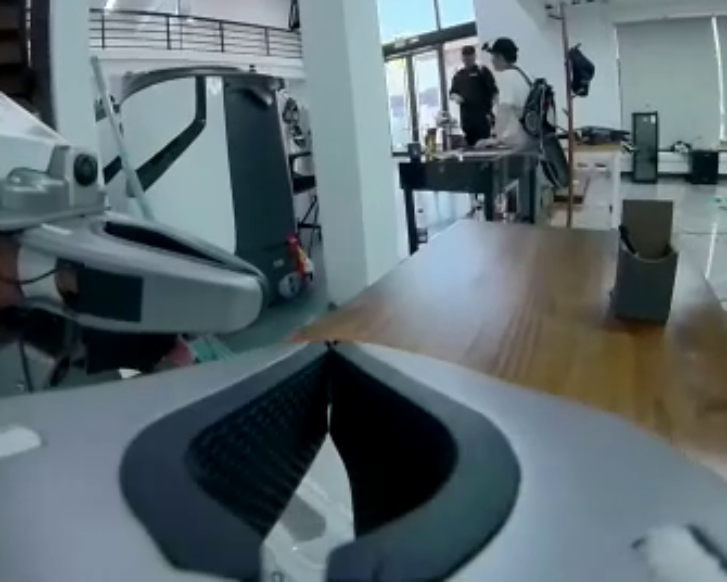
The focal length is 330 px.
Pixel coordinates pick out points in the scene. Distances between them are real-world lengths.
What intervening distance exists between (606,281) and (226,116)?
1.29m

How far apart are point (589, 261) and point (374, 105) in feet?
2.75

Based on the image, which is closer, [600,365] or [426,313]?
[600,365]

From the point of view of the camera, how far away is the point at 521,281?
0.60m

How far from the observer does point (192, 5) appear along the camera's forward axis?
13.884 feet

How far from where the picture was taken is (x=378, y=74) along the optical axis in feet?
3.29

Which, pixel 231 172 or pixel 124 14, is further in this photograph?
pixel 124 14

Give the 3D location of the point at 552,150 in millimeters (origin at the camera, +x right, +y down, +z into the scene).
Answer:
(1463, -964, 2164)

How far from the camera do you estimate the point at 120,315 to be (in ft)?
0.38

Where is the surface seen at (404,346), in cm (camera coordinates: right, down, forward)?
(5.6, 7.6, 46.7)

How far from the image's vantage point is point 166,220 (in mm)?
1071

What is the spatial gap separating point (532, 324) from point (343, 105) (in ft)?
2.92

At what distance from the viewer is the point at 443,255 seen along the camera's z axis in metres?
0.74

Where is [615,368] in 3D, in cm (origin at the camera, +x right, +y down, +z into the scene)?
(30.4, 11.2, 37.0)

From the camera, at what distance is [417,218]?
1.69m

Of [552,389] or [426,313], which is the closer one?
[552,389]

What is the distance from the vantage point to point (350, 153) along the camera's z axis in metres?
1.04

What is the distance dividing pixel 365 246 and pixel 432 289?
60.6 cm

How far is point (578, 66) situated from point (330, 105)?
1574 millimetres

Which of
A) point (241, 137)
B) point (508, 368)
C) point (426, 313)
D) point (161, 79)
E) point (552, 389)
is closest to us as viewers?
point (552, 389)

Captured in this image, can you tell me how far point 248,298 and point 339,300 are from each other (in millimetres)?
1258

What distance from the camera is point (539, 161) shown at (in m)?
2.07

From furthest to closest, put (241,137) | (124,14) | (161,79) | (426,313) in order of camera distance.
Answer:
(124,14), (241,137), (161,79), (426,313)
